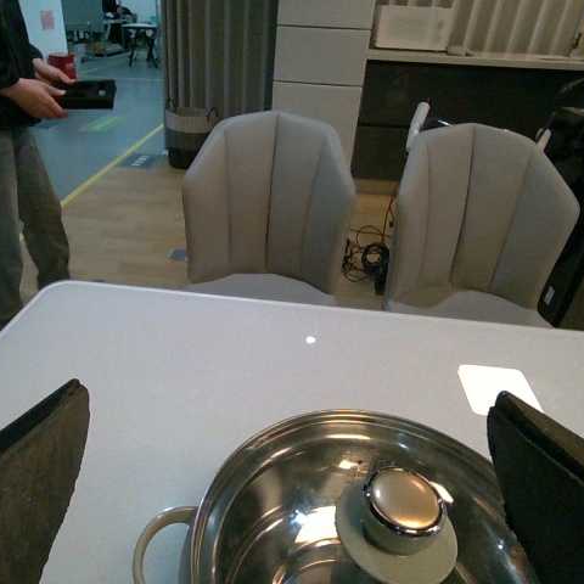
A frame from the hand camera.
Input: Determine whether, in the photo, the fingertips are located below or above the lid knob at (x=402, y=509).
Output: In the photo, the fingertips are above the lid knob at (x=402, y=509).
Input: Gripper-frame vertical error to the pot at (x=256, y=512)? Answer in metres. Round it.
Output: The gripper should go 0.25 metres down.
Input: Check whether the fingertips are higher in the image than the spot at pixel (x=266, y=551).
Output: Yes.
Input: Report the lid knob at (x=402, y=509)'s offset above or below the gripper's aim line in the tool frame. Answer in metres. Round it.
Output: Go 0.16 metres down.
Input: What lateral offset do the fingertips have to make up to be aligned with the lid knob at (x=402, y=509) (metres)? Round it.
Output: Approximately 0.08 metres to the right.
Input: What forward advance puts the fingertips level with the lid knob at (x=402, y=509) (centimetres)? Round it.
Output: The lid knob at (x=402, y=509) is 9 centimetres ahead.
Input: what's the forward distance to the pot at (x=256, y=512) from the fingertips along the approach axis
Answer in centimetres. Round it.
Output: Approximately 16 centimetres.
